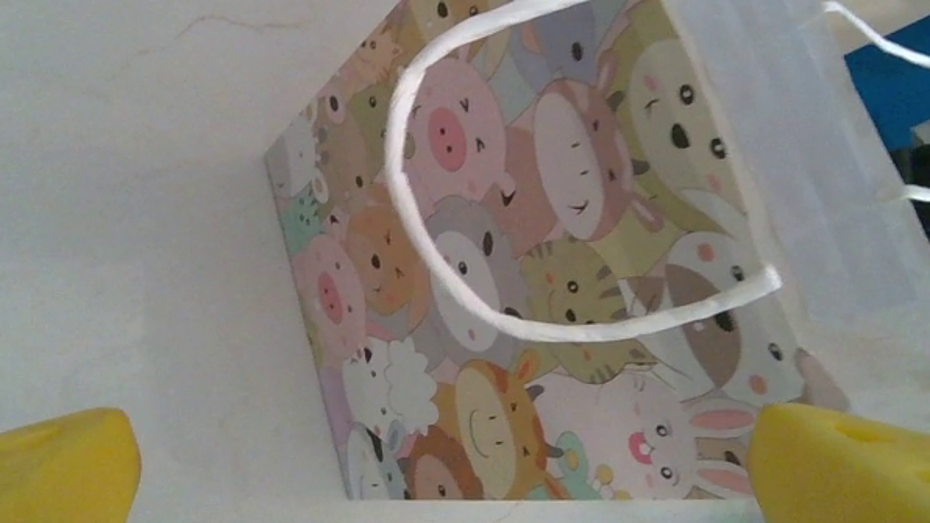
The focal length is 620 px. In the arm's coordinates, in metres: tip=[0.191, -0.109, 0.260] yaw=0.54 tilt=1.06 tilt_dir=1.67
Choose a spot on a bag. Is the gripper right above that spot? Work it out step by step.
Bag: at (606, 181)
Spot straight below the gripper: (104, 486)
Error right in the image ≈ 0.088 m
Error up in the image ≈ 0.085 m
Image right, in the arm's axes = (cos(yaw), sin(yaw)) = (cos(0.54), sin(0.54)) = (0.858, 0.514)
Image up, in the arm's axes = (-sin(yaw), cos(yaw)) = (-0.514, 0.858)
Move = error right · image right + error up · image up = 0.088 · (0.858, 0.514) + 0.085 · (-0.514, 0.858) = (0.032, 0.118) m
Goal = tip + move = (0.191, -0.109) + (0.032, 0.118) = (0.223, 0.009) m
Length of the move = √(0.032² + 0.118²) = 0.122 m
Lined up (within 0.02 m)? 0.122 ≥ 0.02, so no
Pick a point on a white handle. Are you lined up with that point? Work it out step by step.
White handle: at (529, 10)
Spot straight below the gripper: (104, 486)
Error right in the image ≈ 0.024 m
Error up in the image ≈ 0.096 m
Image right, in the arm's axes = (cos(yaw), sin(yaw)) = (cos(0.54), sin(0.54)) = (0.858, 0.514)
Image up, in the arm's axes = (-sin(yaw), cos(yaw)) = (-0.514, 0.858)
Move = error right · image right + error up · image up = 0.024 · (0.858, 0.514) + 0.096 · (-0.514, 0.858) = (-0.029, 0.095) m
Goal = tip + move = (0.191, -0.109) + (-0.029, 0.095) = (0.162, -0.014) m
Length of the move = √((-0.029)² + 0.095²) = 0.099 m
Lined up (within 0.02 m)? 0.099 ≥ 0.02, so no
